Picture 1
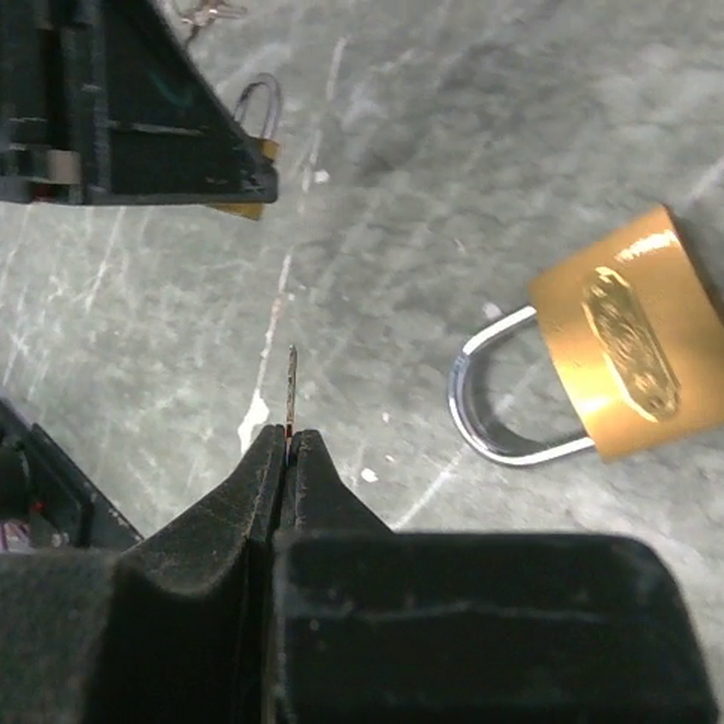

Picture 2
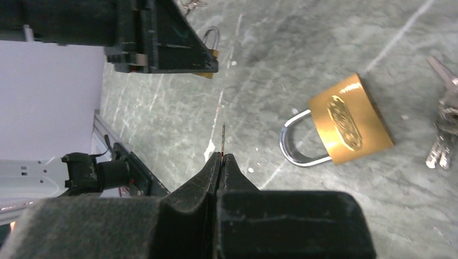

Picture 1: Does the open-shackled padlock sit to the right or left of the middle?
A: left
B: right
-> B
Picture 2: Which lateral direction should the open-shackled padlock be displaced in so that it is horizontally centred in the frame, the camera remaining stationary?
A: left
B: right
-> A
